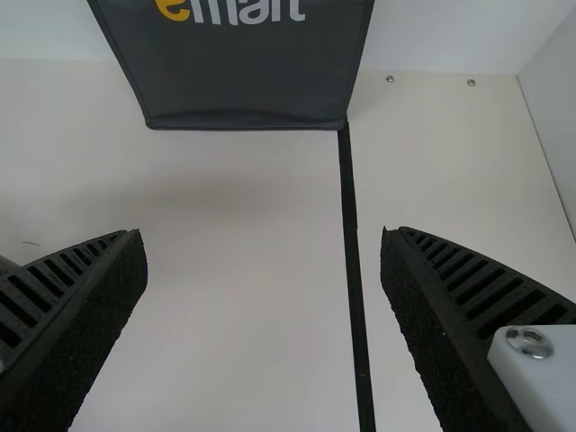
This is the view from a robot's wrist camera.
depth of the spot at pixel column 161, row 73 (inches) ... 17.0
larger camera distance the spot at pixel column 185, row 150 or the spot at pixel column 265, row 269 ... spot at pixel column 185, row 150
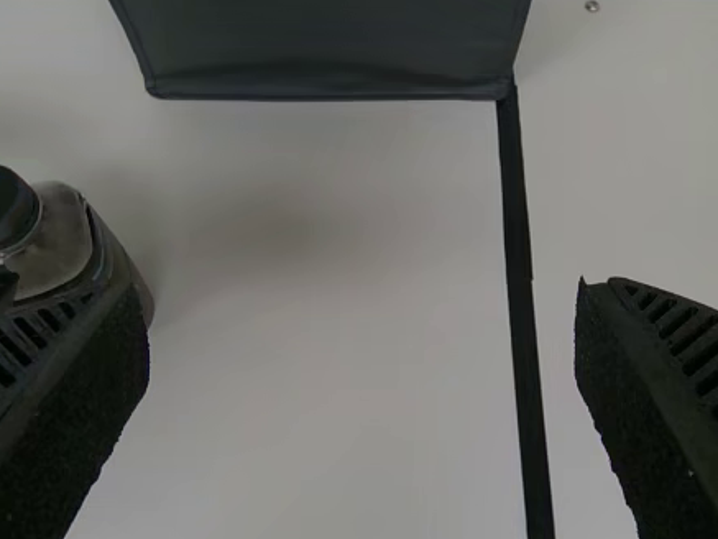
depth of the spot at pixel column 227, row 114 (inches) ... 20.7
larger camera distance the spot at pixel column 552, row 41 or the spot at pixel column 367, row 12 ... spot at pixel column 552, row 41
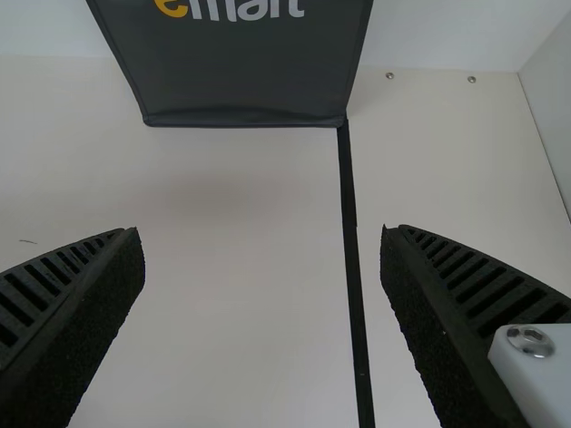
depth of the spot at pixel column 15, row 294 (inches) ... 3.1
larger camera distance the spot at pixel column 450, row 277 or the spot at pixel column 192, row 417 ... spot at pixel column 192, row 417
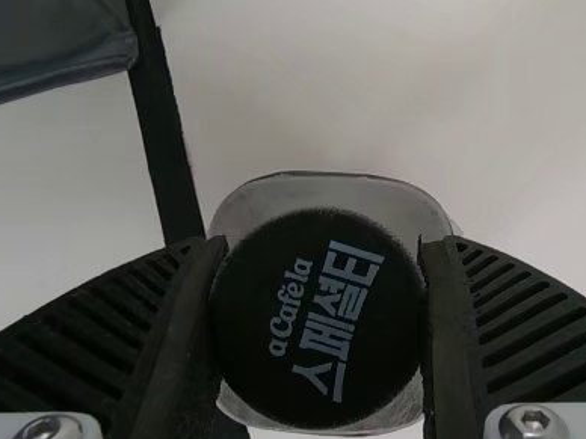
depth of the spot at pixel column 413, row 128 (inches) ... 10.9
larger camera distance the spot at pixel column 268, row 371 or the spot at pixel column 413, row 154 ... spot at pixel column 413, row 154
